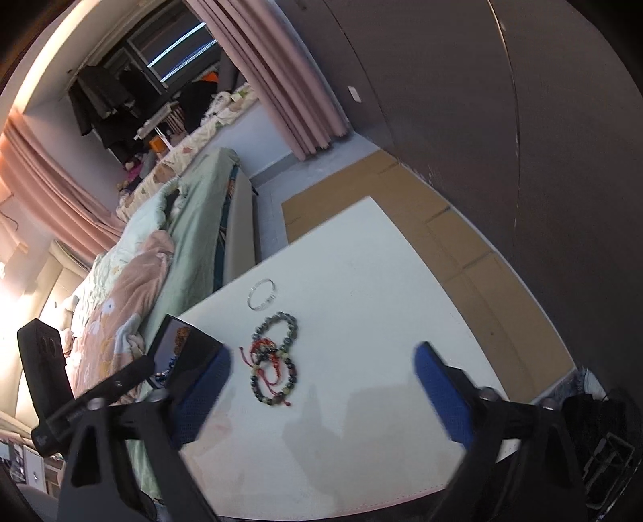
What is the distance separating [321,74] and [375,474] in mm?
1854

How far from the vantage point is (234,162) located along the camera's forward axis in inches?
56.79

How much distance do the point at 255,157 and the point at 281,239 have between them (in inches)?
32.44

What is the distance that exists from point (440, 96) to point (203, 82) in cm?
205.2

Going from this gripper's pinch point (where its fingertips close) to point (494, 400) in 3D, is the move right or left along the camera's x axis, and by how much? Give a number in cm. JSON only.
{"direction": "right", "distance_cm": 5.8}

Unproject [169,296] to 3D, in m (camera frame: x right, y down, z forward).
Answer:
(-0.381, 0.052, 0.536)

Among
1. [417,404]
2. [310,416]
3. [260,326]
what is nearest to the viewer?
[417,404]

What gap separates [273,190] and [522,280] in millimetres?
1528

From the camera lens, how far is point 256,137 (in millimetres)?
1503

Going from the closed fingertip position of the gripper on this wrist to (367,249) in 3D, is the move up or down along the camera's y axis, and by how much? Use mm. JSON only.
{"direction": "up", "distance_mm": 70}

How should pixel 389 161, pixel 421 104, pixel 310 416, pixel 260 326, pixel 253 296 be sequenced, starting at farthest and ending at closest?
pixel 389 161 > pixel 421 104 > pixel 253 296 > pixel 260 326 > pixel 310 416

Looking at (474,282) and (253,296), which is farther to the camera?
(474,282)

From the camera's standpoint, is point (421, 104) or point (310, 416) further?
point (421, 104)

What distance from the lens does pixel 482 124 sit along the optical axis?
40.5 cm

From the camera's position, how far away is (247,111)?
135.1cm

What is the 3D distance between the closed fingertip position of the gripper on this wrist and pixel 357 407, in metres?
0.120

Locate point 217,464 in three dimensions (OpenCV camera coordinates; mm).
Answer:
(-131, 238, 223)

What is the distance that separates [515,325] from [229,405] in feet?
2.240

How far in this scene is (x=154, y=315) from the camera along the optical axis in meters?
0.520

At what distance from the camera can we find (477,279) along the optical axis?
63.5cm

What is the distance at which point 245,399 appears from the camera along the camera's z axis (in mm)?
266

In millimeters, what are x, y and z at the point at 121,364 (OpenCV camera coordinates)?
(-442, 198, 388)

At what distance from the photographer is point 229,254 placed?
849 millimetres

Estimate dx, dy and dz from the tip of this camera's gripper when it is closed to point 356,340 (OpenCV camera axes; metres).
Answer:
(0.035, 0.030, 0.118)

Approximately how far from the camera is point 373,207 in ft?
1.125

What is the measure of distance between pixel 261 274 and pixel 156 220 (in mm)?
708

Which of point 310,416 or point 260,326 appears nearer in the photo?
point 310,416
